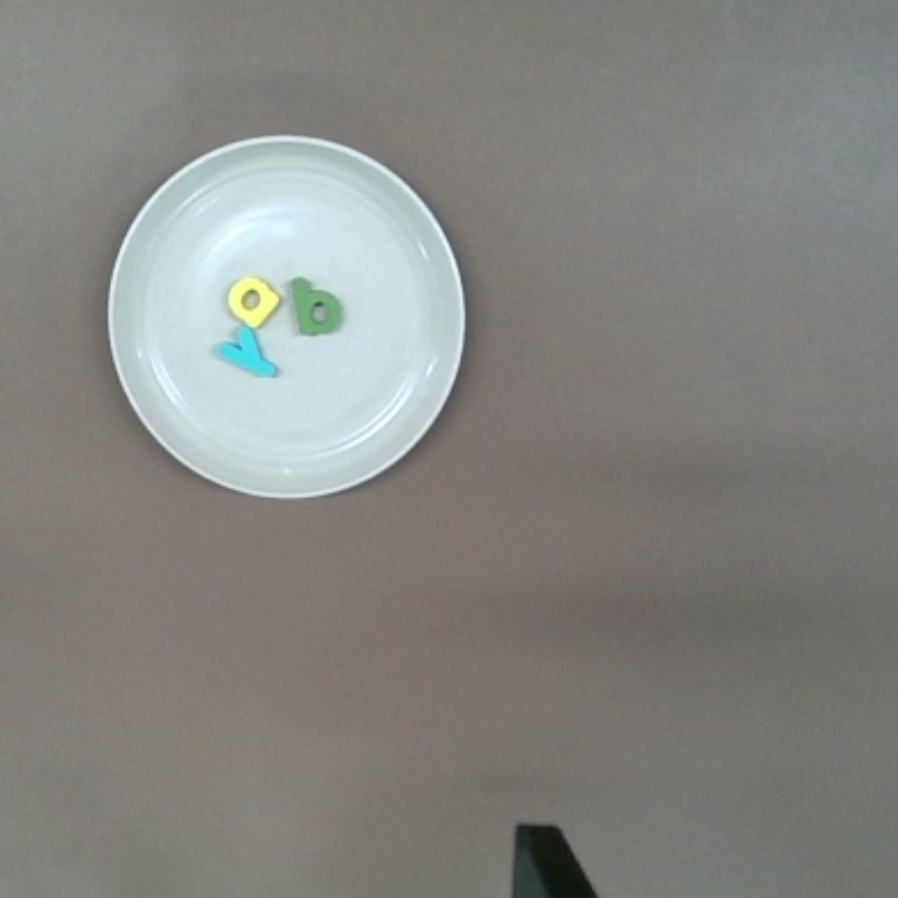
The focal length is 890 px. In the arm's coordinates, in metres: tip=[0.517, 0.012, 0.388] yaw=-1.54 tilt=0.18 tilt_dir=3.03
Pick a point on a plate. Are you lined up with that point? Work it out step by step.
Plate: pixel (279, 406)
Where the gripper would land: (310, 434)
Error right in the picture ≈ -0.017 m
Error up in the picture ≈ 0.017 m
Picture right, in the arm's axes = (cos(yaw), sin(yaw)) = (cos(-1.54), sin(-1.54)) = (0.031, -1.000)
Picture up, in the arm's axes = (-sin(yaw), cos(yaw)) = (1.000, 0.031)
Move = error right × picture right + error up × picture up = -0.017 × (0.031, -1.000) + 0.017 × (1.000, 0.031) = (0.016, 0.018) m
New position = tip + move = (0.517, 0.012) + (0.016, 0.018) = (0.533, 0.030) m
Length of the move = √(0.016² + 0.018²) = 0.024 m
Lined up (within 0.02 m)? 0.024 ≥ 0.02, so no
